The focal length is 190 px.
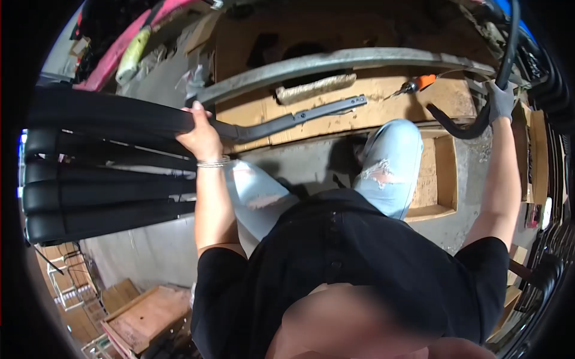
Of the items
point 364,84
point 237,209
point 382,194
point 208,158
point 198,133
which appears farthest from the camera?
point 364,84

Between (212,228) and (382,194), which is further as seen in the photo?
(382,194)

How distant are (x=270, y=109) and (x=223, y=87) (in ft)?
0.612

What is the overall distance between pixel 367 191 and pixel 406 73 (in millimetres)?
446

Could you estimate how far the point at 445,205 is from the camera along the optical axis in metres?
0.682

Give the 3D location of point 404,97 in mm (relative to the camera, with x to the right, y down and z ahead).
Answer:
(352, -293, 515)

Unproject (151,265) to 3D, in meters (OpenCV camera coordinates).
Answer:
(-1.190, 0.653, 0.992)

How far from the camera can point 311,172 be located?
82.5 centimetres

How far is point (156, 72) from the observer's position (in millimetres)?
945

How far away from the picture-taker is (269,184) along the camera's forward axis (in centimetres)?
53.1

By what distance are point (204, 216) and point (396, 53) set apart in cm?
59.0

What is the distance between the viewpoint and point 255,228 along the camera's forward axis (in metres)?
0.470

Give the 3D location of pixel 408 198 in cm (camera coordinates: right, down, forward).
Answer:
(25.3, 3.6, 38.8)

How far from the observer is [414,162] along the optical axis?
355 mm

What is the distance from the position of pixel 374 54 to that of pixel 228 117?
50.8cm

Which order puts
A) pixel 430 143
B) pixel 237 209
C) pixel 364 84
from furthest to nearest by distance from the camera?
1. pixel 430 143
2. pixel 364 84
3. pixel 237 209

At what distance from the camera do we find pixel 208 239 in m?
0.299

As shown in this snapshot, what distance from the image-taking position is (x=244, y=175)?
0.497m

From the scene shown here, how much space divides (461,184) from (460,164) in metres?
0.108

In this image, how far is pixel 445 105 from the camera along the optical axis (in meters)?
0.490

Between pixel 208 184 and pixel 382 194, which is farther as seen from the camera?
pixel 382 194

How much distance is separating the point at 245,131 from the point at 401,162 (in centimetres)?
42.6

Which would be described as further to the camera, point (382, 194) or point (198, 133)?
point (382, 194)
